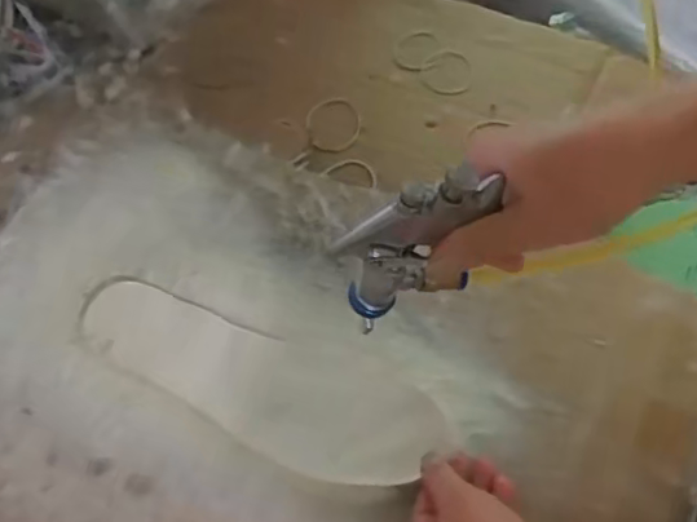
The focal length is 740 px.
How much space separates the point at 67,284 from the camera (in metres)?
0.585

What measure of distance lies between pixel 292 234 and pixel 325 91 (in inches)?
6.77

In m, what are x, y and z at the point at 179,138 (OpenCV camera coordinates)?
(-0.146, -0.106, 0.650)

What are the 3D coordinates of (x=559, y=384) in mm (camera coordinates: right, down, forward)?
(158, 92, 544)

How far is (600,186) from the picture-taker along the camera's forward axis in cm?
32.7

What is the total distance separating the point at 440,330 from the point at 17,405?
0.311 m

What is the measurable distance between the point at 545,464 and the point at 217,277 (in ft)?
0.924

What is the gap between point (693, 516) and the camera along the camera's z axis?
1.641 ft

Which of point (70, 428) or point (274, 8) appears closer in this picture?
point (70, 428)

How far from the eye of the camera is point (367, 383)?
0.529 metres

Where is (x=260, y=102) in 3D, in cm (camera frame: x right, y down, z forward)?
(-8.2, -14.9, 70.0)

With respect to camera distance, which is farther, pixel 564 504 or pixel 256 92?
pixel 256 92

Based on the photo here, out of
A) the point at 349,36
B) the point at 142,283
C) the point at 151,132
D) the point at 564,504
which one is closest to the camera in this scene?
the point at 564,504

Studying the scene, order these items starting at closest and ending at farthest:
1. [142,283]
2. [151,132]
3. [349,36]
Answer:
[142,283] < [151,132] < [349,36]

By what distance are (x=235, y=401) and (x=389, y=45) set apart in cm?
38.5

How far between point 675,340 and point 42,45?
0.632 meters

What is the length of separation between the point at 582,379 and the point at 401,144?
260 mm

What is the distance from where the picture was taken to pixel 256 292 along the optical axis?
57.4cm

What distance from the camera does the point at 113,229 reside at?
608 mm

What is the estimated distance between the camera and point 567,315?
561 millimetres

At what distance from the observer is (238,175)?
24.71 inches

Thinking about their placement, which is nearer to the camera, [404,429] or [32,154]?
[404,429]

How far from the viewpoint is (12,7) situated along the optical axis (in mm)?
695
